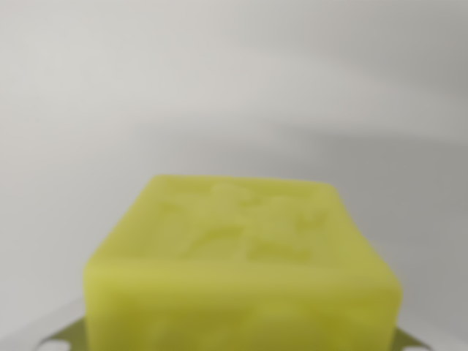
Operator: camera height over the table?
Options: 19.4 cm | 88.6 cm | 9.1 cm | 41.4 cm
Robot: 19.4 cm
